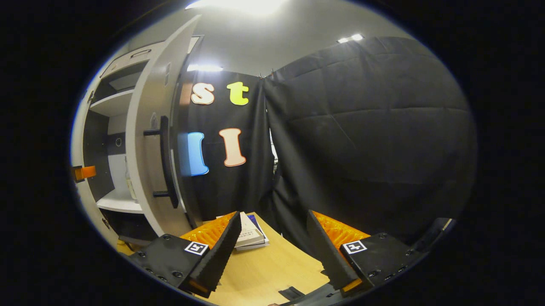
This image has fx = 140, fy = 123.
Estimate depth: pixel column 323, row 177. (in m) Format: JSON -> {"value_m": 0.741}
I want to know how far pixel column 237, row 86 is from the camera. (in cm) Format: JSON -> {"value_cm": 102.6}
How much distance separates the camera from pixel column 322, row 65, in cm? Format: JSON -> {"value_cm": 62.7}
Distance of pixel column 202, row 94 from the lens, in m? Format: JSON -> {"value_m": 0.811}
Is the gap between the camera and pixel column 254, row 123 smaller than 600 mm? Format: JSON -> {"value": false}
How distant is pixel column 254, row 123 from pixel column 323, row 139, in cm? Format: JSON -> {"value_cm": 63.5}
